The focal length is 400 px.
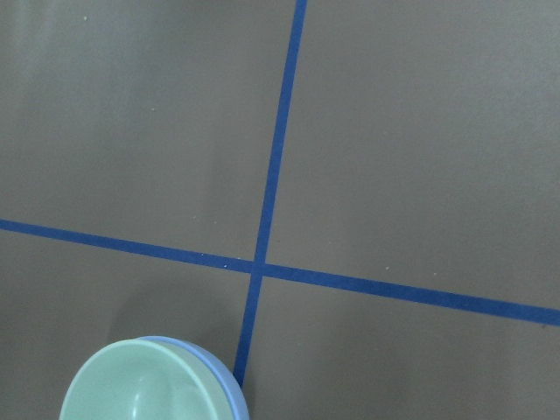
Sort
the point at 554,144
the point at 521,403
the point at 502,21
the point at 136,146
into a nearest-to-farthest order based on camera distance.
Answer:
the point at 521,403 → the point at 554,144 → the point at 502,21 → the point at 136,146

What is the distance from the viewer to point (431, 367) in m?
0.272

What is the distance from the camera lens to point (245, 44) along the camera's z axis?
0.365 meters

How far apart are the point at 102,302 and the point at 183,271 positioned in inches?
3.37

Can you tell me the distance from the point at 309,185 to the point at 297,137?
0.139 feet

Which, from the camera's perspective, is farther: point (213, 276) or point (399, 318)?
point (213, 276)

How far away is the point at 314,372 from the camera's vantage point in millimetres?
295

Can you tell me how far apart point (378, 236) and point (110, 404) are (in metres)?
0.231

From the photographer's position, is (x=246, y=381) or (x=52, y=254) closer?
(x=246, y=381)

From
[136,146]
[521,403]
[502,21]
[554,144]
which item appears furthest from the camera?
[136,146]

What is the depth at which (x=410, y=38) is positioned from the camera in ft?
1.043

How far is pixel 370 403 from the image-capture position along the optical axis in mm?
280

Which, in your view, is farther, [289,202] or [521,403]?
[289,202]

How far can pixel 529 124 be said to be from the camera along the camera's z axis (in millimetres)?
280

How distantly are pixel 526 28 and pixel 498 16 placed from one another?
2.2cm

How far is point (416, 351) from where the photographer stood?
0.909 feet

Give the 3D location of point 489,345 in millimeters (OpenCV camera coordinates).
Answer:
(137, 90, 264)

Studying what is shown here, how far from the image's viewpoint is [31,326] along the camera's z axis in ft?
1.257

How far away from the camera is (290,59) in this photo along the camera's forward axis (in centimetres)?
34.8

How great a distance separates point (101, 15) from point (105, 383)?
36.6 cm

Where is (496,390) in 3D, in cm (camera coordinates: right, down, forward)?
(13.9, 11.7, 25.8)

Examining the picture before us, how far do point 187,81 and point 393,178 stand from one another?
210 millimetres

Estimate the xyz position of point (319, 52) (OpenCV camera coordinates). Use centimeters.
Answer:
(3.3, -13.2, 34.1)
